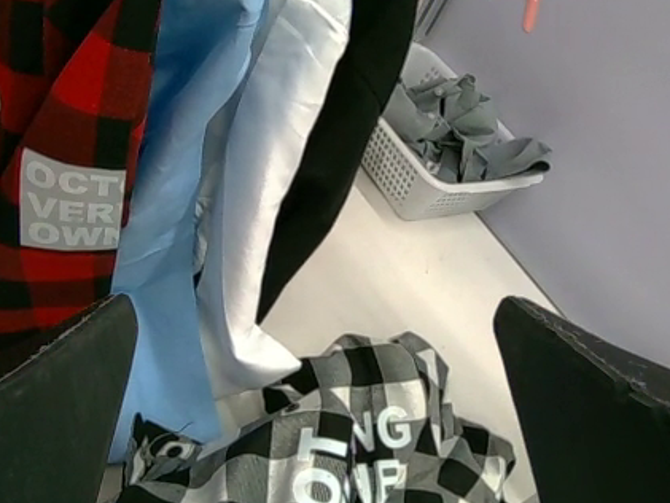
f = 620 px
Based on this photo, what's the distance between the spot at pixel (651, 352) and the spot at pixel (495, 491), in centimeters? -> 41.6
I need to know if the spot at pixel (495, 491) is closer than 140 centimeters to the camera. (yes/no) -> yes
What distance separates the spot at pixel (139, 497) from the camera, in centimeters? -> 38.7
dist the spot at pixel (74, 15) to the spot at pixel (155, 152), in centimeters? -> 11.3
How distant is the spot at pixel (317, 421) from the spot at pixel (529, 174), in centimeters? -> 54.5
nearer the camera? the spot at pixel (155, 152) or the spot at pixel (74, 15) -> spot at pixel (74, 15)
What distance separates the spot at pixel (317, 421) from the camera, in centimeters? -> 46.8
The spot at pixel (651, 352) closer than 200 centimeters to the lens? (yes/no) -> yes
